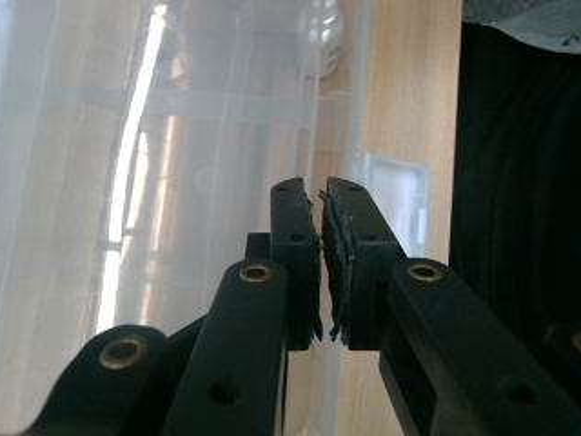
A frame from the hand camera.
depth reading for the spot at pixel 527,318	10.8 in.
camera depth of the spot at pixel 264,317	2.6 in.
camera-nearest of the spot at pixel 354,100 and the spot at pixel 400,37	The spot at pixel 354,100.
straight-line distance the spot at pixel 264,317 to the spot at pixel 565,24	15.5 in.
